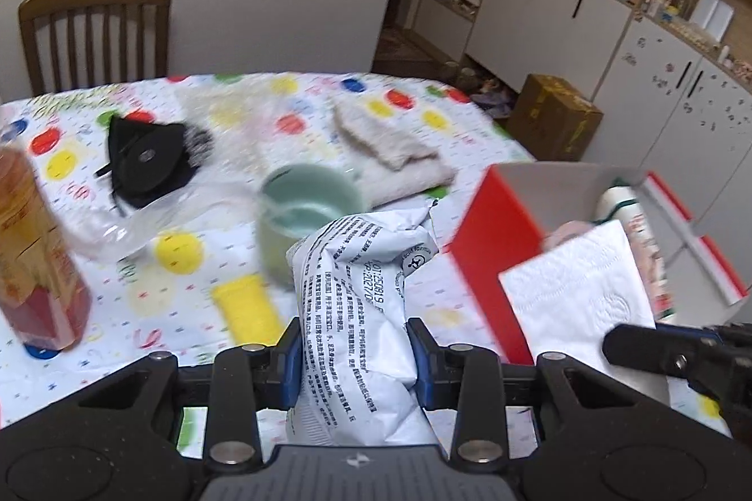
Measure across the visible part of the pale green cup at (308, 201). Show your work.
True size ~ 9.4 cm
Edge pixels: (259, 251), (339, 171)
Size in the image = sqrt((339 - 259)**2 + (251 - 171)**2) = 113 px
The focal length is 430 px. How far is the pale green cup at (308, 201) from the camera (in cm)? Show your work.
Depth = focal length * true size / size in the image = 430 * 9.4 / 113 = 35.8 cm
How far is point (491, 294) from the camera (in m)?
0.357
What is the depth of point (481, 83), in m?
2.591
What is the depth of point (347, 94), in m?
0.605
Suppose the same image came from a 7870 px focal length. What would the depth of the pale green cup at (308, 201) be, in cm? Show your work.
Depth = focal length * true size / size in the image = 7870 * 9.4 / 113 = 654.7 cm
